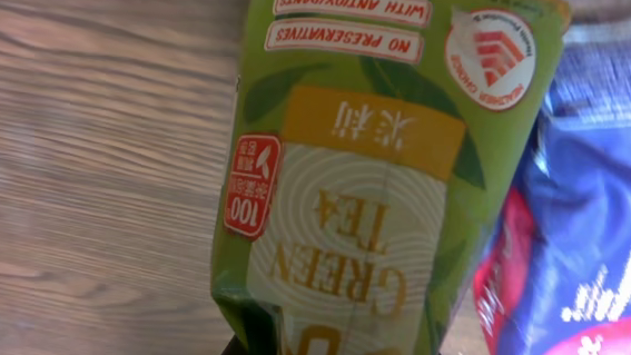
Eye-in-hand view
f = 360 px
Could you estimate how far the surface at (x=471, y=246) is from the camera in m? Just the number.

0.070

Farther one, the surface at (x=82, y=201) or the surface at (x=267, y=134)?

surface at (x=82, y=201)

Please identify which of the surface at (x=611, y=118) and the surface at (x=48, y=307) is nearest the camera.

surface at (x=611, y=118)

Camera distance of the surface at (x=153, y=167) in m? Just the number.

0.165

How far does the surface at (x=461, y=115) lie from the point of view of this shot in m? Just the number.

0.069

